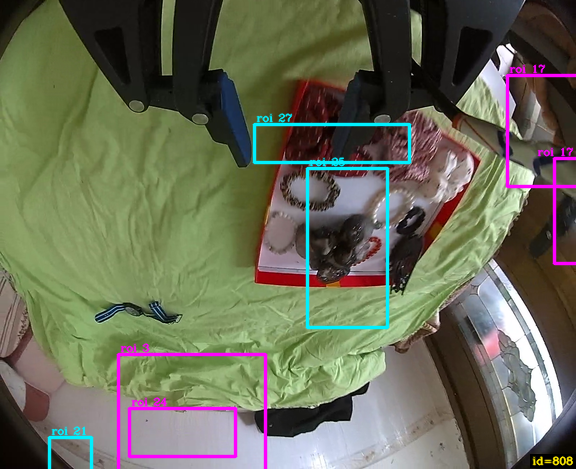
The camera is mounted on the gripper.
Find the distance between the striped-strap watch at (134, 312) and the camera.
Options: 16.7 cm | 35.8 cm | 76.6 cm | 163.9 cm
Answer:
35.8 cm
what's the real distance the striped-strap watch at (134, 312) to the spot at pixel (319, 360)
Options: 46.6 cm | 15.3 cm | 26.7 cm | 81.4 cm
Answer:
46.6 cm
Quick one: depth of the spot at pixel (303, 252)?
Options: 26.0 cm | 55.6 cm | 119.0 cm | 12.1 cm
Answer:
26.0 cm
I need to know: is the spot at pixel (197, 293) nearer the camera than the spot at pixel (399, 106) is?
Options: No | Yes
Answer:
No
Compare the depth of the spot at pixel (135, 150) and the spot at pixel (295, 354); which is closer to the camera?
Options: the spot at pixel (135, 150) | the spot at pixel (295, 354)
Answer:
the spot at pixel (135, 150)
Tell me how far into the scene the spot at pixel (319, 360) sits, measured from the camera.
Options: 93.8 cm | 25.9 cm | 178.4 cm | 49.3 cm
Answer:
49.3 cm
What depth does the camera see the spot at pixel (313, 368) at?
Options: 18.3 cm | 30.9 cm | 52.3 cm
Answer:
52.3 cm
